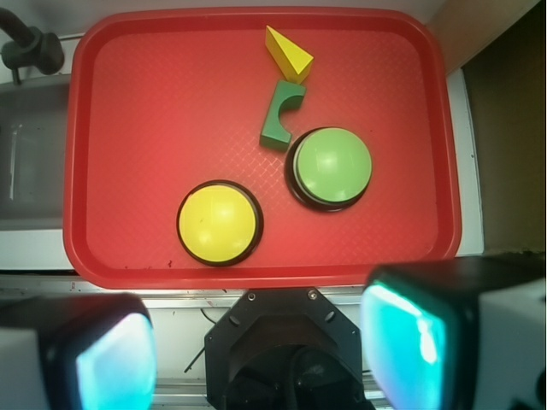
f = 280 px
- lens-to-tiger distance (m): tiger not found
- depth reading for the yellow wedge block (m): 0.273
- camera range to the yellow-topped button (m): 0.257
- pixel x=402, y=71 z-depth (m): 0.313
